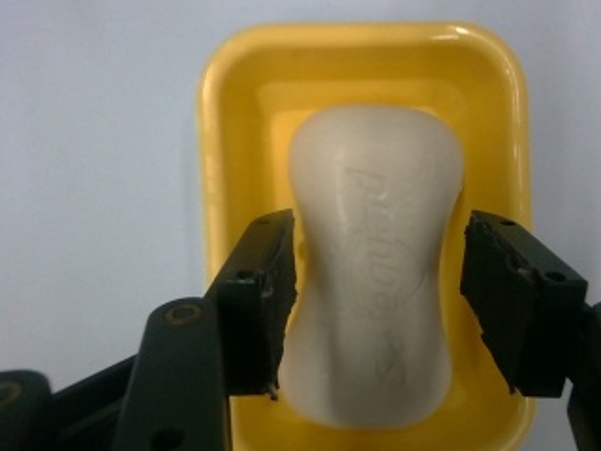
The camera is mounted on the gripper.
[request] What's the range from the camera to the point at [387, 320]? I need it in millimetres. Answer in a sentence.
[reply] The estimated depth of the point at [387, 320] from the camera is 89 mm.
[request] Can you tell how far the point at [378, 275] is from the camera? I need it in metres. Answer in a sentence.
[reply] Along the camera's viewing axis, the point at [378, 275] is 0.088 m out.
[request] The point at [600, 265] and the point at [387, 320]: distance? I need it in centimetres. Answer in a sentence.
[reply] The 3D distance between the point at [600, 265] and the point at [387, 320] comes to 11.2 cm.
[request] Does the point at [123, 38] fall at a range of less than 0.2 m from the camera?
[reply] yep
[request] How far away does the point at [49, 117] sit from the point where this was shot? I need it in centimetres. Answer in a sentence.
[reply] Along the camera's viewing axis, the point at [49, 117] is 14.8 cm out.
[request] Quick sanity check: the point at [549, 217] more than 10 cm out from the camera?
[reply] yep
